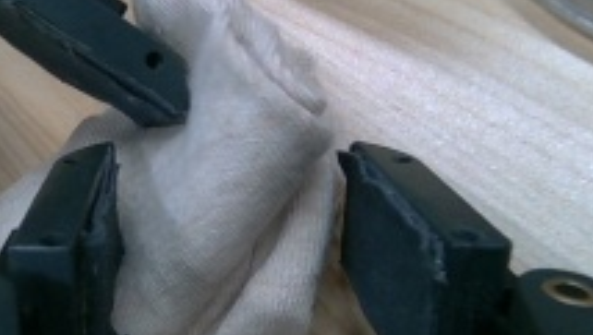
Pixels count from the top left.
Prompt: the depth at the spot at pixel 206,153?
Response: Approximately 8.1 cm

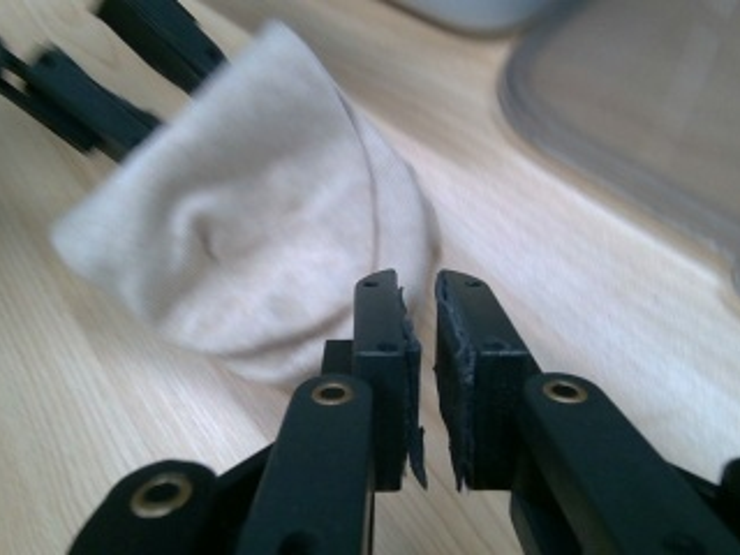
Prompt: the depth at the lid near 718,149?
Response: Approximately 14.6 cm

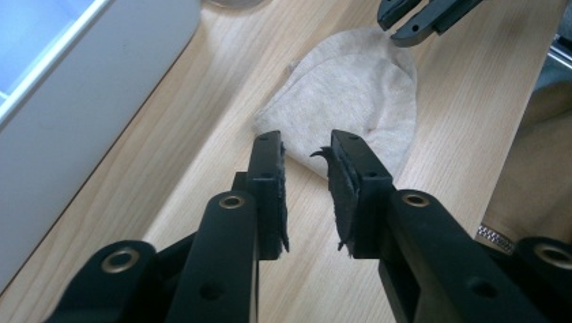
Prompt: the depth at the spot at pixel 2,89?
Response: Approximately 16.9 cm

